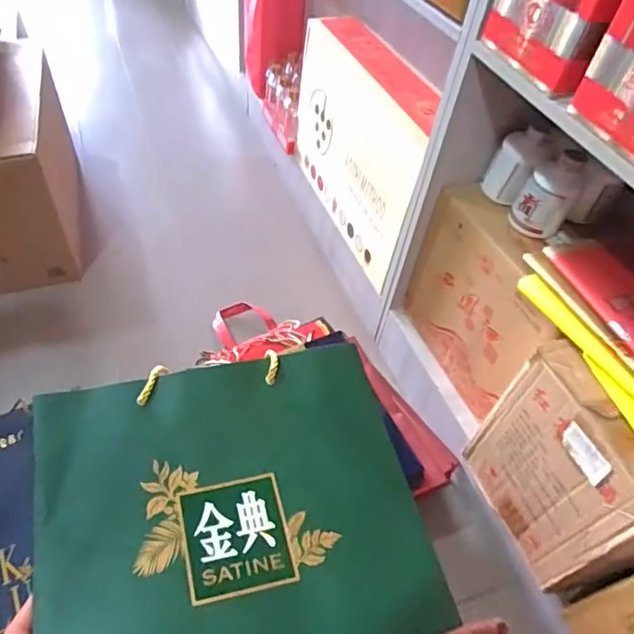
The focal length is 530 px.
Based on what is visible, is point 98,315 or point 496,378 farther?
point 98,315

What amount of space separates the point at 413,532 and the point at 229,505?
0.15 metres

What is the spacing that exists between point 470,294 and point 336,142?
1.508 ft

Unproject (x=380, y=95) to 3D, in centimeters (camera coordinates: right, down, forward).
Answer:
(10.2, -38.1, 92.0)

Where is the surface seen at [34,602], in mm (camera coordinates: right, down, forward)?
(-202, 203, 355)

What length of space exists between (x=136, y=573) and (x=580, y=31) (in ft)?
2.03

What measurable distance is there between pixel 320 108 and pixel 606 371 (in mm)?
773

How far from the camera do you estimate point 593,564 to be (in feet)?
2.13

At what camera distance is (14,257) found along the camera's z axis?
1124mm

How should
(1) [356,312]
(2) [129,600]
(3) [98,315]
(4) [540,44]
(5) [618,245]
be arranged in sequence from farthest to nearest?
(1) [356,312] > (3) [98,315] > (5) [618,245] > (4) [540,44] > (2) [129,600]

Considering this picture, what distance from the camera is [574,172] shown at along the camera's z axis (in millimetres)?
727

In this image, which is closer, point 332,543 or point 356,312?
point 332,543

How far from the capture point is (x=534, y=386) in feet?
2.21

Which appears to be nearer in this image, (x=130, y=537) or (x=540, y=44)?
(x=130, y=537)

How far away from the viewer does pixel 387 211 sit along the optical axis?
0.97m

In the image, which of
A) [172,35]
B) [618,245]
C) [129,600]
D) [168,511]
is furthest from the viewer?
[172,35]

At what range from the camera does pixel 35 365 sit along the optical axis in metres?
1.01

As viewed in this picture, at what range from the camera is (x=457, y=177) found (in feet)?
2.68

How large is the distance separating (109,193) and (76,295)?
1.411 ft

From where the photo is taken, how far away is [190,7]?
2027mm

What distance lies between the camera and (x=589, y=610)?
2.252 ft

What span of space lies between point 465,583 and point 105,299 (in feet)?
2.75

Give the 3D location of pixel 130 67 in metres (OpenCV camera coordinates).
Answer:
(-0.650, -0.865, 1.734)
